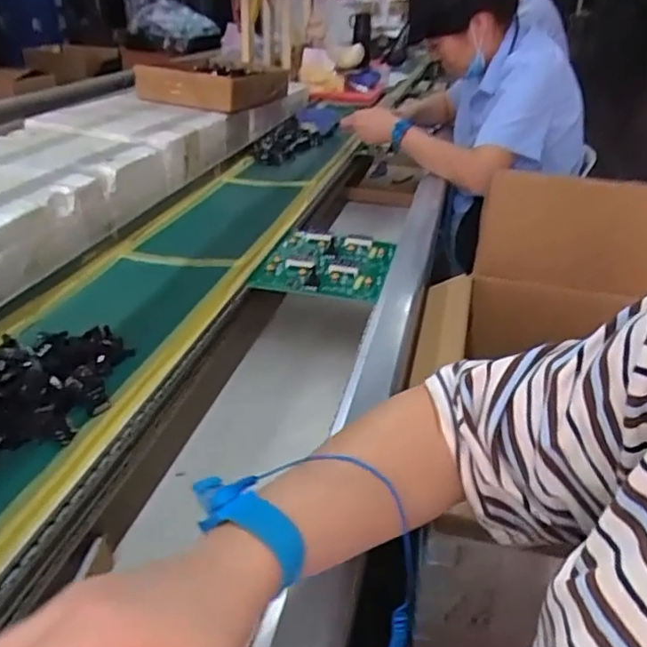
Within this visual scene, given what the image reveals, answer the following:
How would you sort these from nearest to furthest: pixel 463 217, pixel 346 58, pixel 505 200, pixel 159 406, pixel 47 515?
pixel 47 515 → pixel 159 406 → pixel 505 200 → pixel 463 217 → pixel 346 58

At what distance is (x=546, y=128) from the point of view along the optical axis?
1.181 metres

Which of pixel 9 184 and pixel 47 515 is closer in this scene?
pixel 47 515

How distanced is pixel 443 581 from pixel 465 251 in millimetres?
823

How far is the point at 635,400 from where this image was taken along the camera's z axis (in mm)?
266

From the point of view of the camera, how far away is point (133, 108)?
1283mm

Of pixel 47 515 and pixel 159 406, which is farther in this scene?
pixel 159 406

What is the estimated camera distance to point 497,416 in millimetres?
350

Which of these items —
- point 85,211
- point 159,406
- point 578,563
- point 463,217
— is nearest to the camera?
point 578,563

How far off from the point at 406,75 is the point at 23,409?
219.0cm

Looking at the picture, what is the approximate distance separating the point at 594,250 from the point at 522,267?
10.3cm

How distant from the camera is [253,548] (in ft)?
0.928

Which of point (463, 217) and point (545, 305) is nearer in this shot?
point (545, 305)

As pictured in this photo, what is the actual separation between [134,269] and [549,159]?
87.1cm

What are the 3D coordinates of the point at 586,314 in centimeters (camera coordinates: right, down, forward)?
(37.8, -1.3, 88.0)

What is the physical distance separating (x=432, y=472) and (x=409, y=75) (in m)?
2.283

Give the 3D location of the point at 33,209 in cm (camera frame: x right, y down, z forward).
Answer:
(-36.5, -14.3, 79.0)

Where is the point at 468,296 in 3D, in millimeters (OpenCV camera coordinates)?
(205, -38, 866)

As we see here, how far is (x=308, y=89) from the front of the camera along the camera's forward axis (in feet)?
5.933

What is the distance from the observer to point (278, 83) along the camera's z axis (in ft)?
5.141

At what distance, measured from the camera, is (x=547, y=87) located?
1155 millimetres

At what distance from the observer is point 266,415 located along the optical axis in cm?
73.1

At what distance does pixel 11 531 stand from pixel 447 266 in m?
1.121
